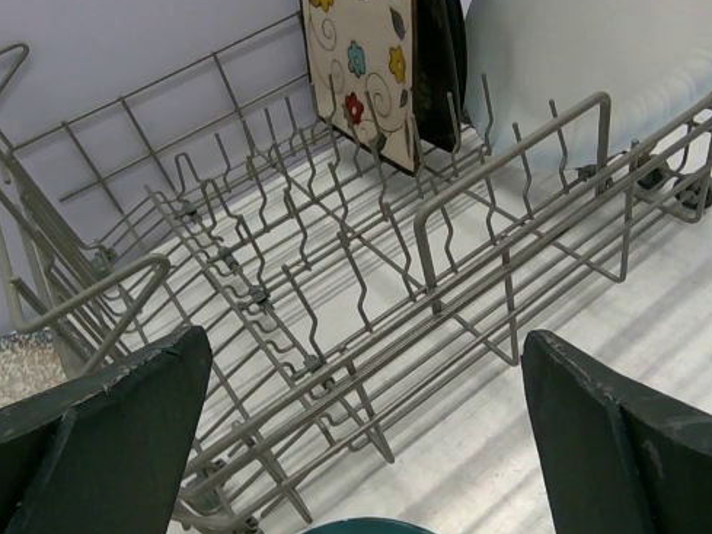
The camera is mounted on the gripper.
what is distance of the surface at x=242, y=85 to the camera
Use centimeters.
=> 66.1 cm
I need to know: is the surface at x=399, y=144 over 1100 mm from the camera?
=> no
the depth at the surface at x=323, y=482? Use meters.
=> 0.404 m
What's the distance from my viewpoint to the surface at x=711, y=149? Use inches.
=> 16.7 in
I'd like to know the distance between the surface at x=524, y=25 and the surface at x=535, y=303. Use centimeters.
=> 24.0 cm
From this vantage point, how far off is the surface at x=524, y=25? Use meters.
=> 0.489 m
